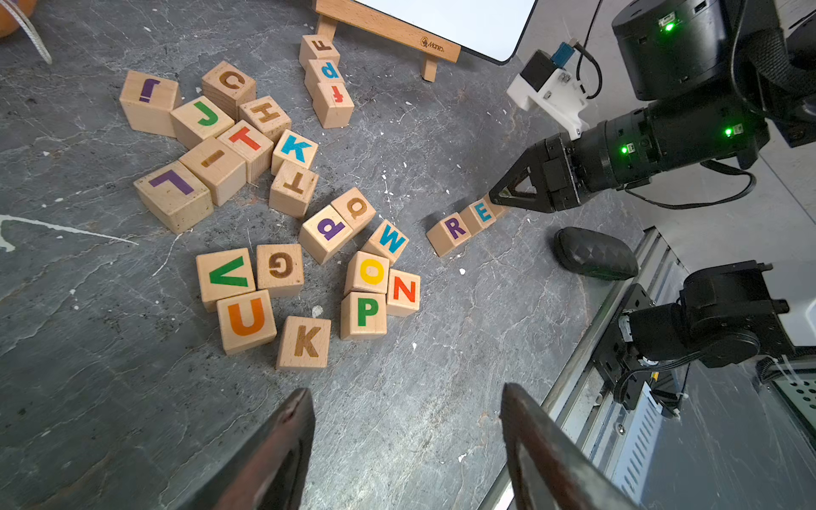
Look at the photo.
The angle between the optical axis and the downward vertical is 36 deg.
